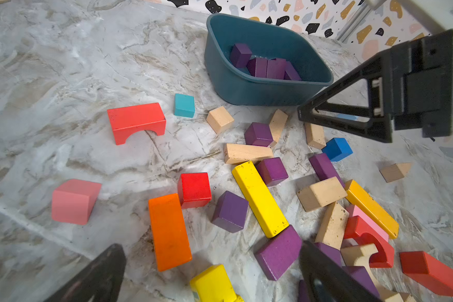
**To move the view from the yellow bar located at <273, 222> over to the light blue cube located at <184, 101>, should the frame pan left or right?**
Left

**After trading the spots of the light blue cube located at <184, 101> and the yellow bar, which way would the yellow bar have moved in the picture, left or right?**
Left

